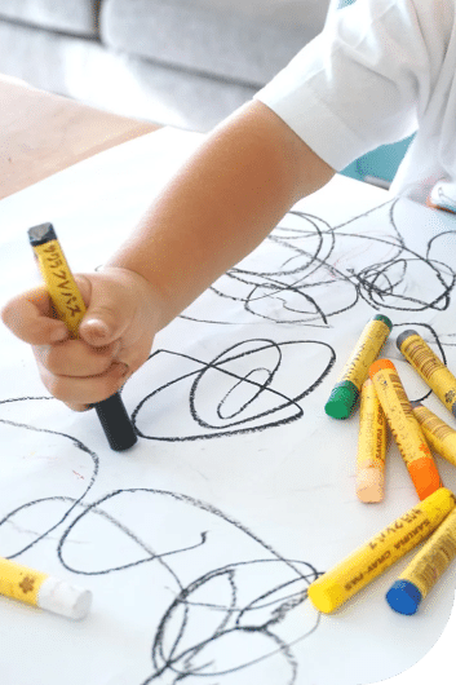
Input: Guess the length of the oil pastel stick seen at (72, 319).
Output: In the real world, the longest dimension of the oil pastel stick seen at (72, 319) is about 7.2 cm.
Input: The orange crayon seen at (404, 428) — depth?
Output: From the viewpoint of this photo, the orange crayon seen at (404, 428) is 35.8 cm away.
